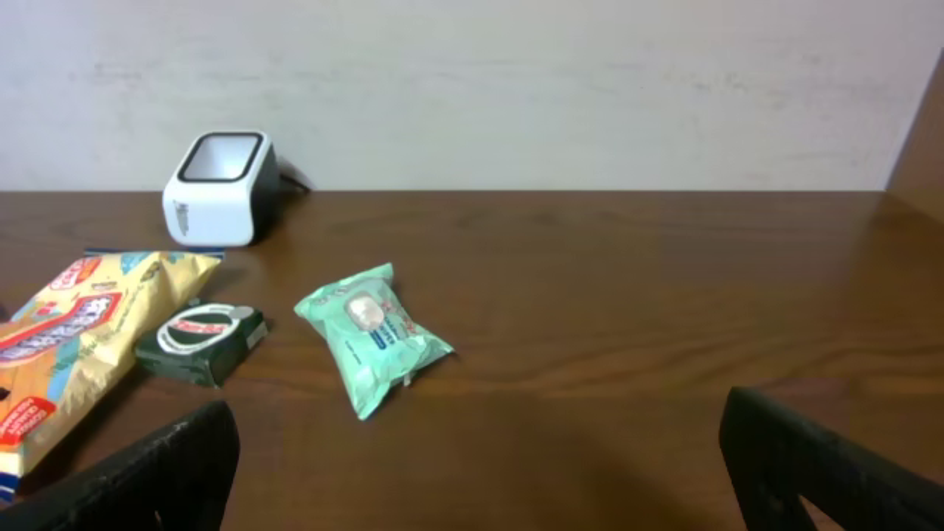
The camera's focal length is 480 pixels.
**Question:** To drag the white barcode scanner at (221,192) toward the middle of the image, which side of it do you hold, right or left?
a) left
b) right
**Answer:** b

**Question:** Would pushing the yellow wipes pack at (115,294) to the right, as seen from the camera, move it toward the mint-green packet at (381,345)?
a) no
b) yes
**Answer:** b

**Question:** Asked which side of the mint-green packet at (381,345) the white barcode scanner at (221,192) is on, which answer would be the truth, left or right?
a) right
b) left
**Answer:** b

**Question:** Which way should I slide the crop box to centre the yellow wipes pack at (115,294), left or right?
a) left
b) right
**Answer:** a

